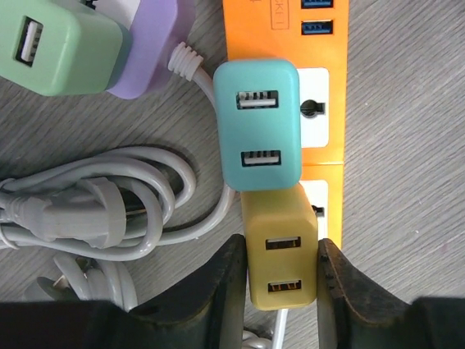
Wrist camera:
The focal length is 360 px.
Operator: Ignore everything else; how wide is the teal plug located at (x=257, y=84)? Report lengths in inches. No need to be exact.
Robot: Roughly 1 in.
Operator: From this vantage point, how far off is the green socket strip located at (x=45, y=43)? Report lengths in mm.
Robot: Roughly 95 mm.
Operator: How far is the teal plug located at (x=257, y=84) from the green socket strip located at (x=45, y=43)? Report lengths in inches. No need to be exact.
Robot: Roughly 2 in.
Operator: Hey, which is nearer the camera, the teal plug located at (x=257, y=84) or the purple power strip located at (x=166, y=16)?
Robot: The teal plug.
